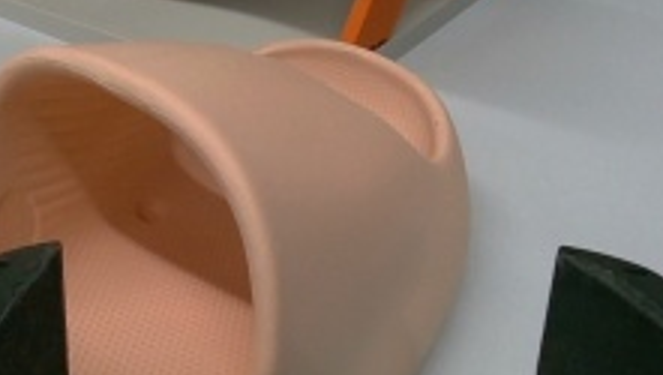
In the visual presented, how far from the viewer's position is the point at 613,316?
0.09 meters

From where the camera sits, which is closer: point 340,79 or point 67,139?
point 67,139

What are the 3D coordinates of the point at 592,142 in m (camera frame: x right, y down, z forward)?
(0.097, -0.017, 0.265)

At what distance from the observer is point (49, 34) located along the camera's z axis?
1.068 feet

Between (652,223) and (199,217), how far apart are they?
14.7 centimetres

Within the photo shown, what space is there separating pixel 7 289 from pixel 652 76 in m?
0.30

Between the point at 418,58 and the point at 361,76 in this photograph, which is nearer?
the point at 361,76

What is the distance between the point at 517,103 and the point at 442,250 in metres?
0.14

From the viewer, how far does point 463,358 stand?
17.5 cm

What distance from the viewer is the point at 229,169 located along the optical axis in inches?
4.26

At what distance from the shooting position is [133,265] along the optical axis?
0.582 ft

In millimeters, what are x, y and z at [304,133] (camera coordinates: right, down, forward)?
(-6, -11, 131)

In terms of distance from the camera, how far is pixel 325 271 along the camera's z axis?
12.0cm

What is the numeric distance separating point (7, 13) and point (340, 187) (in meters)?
0.29

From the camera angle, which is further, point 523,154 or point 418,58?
point 418,58

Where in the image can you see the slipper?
(250, 262)

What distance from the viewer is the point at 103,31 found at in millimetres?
306

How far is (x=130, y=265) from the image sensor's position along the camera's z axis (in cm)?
17.7
